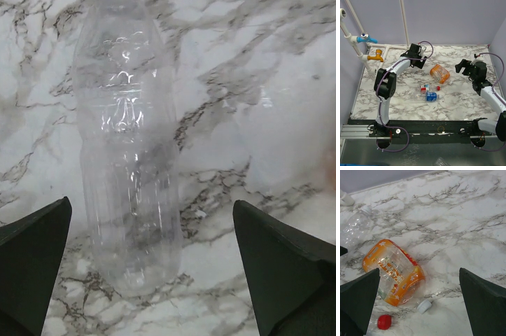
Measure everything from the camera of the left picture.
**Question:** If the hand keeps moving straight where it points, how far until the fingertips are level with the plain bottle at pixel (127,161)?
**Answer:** Roughly 0.065 m.

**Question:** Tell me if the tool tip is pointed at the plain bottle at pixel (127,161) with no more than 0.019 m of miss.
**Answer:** Nope.

